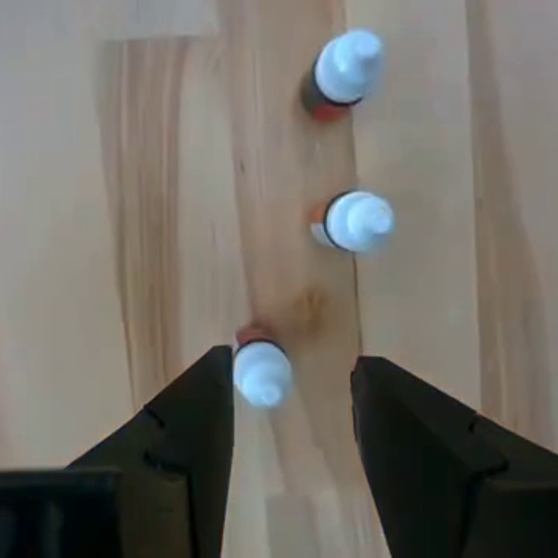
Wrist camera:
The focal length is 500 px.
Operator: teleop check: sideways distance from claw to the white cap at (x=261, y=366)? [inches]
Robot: Best guess: 0.3 inches to the left.
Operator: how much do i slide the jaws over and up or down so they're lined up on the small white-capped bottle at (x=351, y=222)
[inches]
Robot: 0.6 inches to the right and 1.0 inches up should do it.
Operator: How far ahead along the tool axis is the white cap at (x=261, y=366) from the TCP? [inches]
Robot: I'd say 1.1 inches.
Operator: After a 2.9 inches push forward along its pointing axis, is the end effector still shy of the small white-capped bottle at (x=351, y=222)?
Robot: no
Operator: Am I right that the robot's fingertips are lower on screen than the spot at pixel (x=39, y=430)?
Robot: No.
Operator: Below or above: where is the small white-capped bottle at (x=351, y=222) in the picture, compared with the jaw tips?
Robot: The small white-capped bottle at (x=351, y=222) appears above the jaw tips in the picture.
